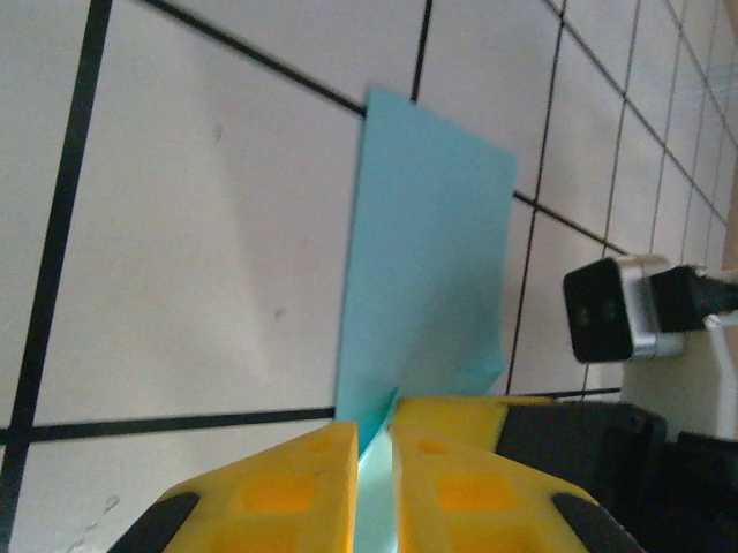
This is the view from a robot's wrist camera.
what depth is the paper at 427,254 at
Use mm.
about 178 mm
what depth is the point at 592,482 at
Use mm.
about 137 mm
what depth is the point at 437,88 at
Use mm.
about 175 mm
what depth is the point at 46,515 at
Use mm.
about 99 mm
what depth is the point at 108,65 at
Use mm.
about 100 mm
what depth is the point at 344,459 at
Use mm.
about 74 mm
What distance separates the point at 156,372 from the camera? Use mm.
about 112 mm
